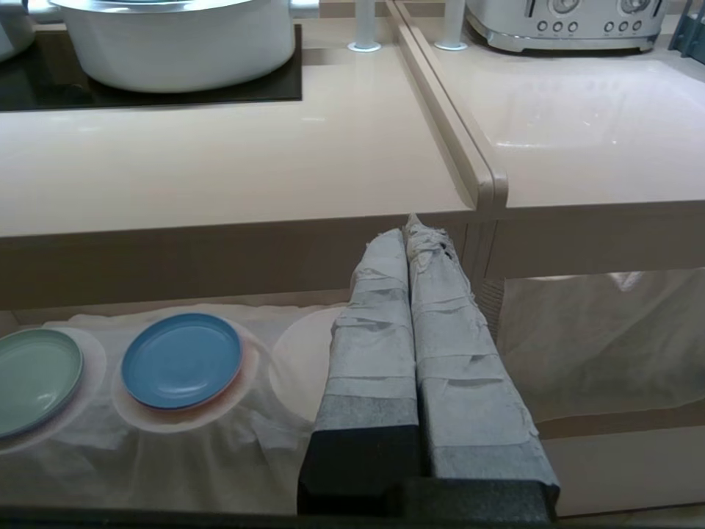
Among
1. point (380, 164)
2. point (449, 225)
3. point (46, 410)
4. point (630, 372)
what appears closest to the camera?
point (449, 225)

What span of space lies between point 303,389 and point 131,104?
0.499 metres

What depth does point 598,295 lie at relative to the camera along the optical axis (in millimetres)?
701

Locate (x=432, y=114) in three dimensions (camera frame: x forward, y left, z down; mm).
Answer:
(598, -103, -191)

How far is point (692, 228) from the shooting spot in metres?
0.484

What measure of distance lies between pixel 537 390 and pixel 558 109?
474mm

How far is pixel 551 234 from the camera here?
1.556 ft

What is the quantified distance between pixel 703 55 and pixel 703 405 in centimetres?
61.0

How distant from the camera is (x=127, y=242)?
438mm

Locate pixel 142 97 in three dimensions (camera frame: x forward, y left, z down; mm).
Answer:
(650, 287, -229)

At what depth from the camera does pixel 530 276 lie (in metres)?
0.520

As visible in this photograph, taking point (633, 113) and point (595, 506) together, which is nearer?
point (633, 113)

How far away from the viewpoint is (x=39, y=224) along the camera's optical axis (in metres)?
0.437

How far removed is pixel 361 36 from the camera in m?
0.791

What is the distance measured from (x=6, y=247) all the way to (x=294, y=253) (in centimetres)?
26.0

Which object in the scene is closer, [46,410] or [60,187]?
[60,187]

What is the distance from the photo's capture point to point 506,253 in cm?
49.3

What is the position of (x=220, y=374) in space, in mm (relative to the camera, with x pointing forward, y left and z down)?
(795, 222, 185)

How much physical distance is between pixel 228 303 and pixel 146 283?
1.634ft

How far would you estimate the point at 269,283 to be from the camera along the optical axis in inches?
19.39

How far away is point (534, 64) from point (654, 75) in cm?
18.3

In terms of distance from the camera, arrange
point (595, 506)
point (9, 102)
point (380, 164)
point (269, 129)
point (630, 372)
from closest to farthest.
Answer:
point (380, 164)
point (269, 129)
point (9, 102)
point (630, 372)
point (595, 506)

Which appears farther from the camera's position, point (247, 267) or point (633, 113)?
point (633, 113)
